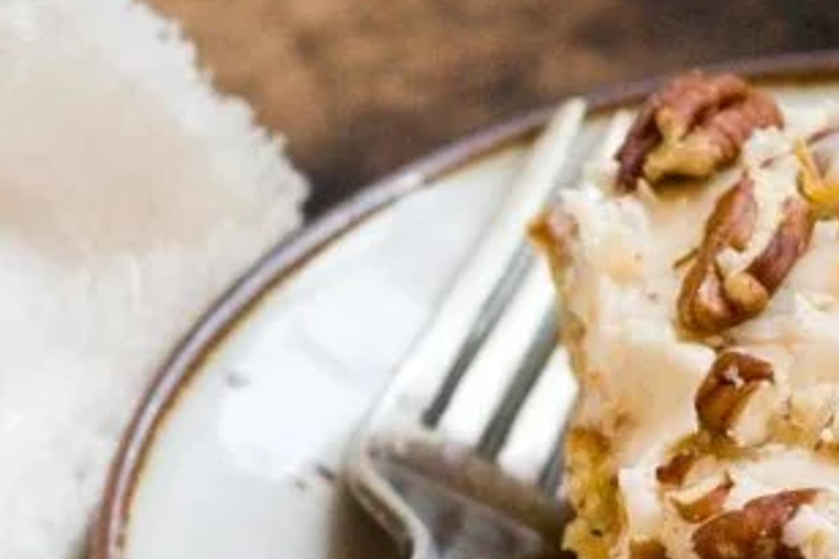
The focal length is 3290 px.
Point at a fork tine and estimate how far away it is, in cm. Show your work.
Pixel: (483, 279)
Opposite edges: (393, 421), (584, 102)
Size in the image = sqrt((584 - 393)^2 + (421 - 102)^2) = 372 px
Actual size: about 4.3 cm
Distance from the camera = focal length * actual size / size in the image = 3290 * 4.3 / 372 = 38.0 cm
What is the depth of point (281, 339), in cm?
37.8
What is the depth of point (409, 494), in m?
0.36
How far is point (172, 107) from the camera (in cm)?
38.5
